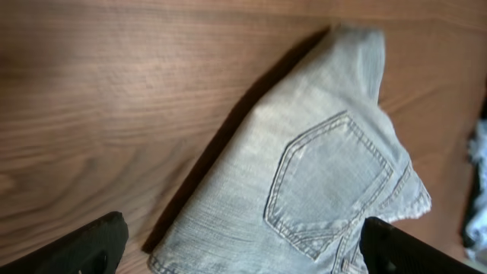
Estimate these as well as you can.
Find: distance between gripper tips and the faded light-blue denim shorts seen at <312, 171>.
~14.2 centimeters
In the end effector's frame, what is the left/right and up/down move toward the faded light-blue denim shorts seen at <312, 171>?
right by 6.2 centimeters / down by 5.3 centimeters
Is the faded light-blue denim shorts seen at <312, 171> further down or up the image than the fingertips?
up
